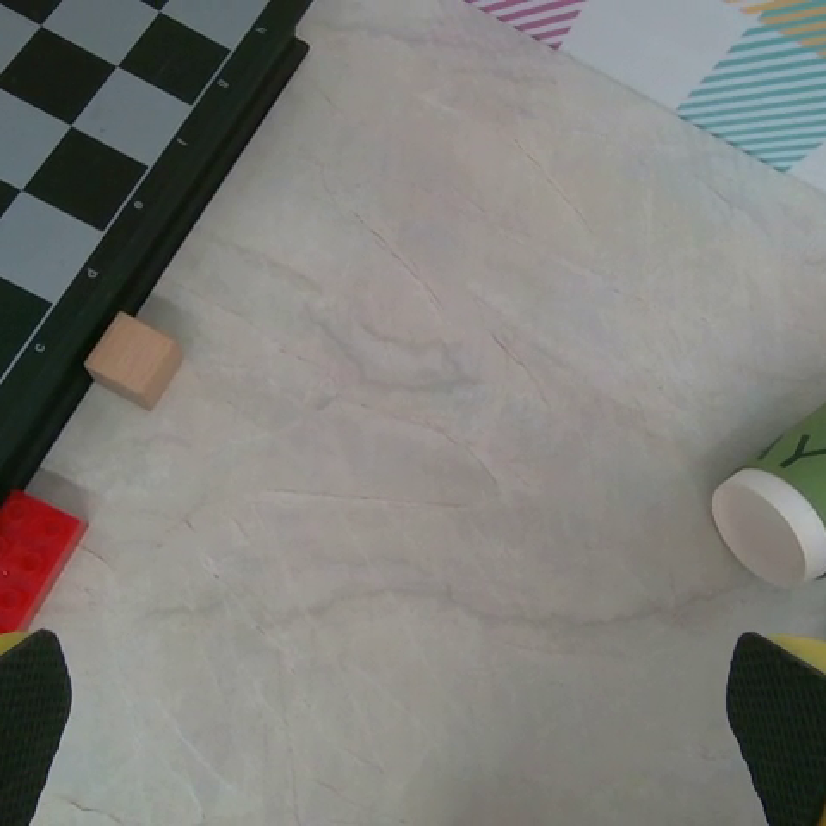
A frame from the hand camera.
[request] If only the gripper can be moved, which way, right or left, should it go in the camera image to line up with the wooden cube near (133, 360)?
[reply] Left.
[request] Nudging the wooden cube near (133, 360) so it sits nearer the image's vertical centre line means moving it which way, left or right?
[reply] Right.
